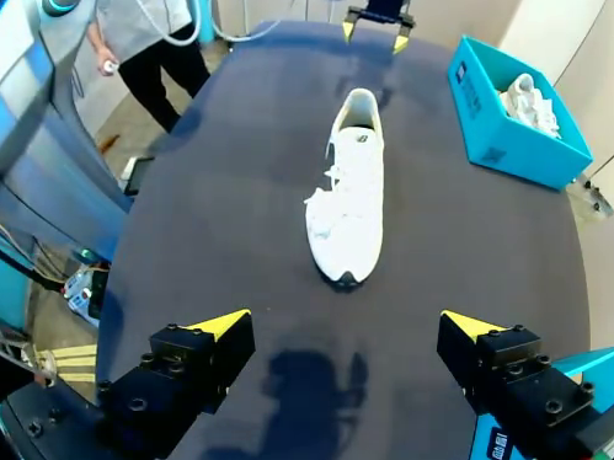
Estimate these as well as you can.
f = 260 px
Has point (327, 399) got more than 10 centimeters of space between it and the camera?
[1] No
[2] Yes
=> 2
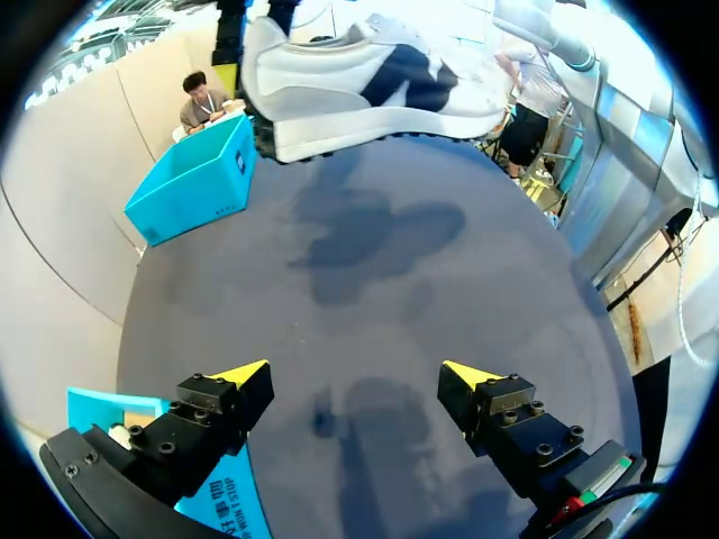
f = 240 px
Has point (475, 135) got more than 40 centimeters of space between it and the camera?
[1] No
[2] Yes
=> 1
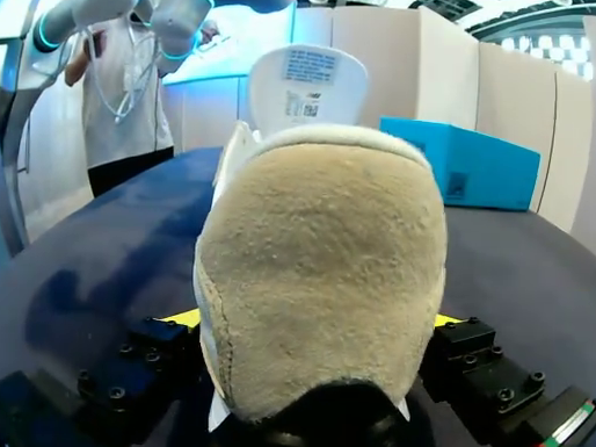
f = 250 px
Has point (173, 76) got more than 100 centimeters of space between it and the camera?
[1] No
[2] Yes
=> 2
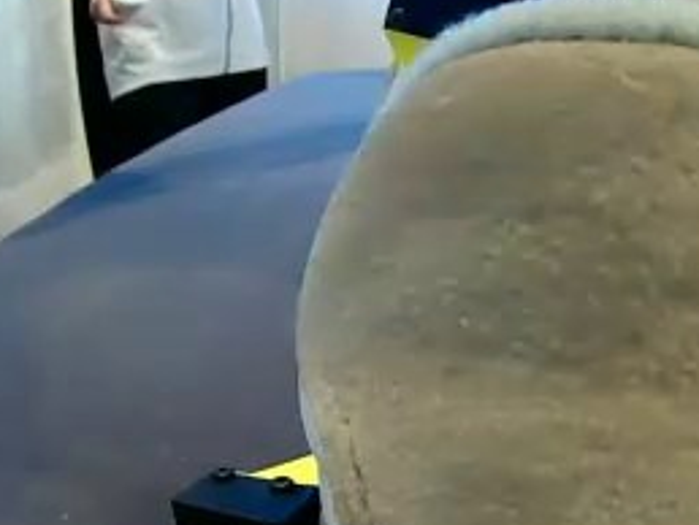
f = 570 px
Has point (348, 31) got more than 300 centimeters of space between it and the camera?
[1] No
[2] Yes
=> 1
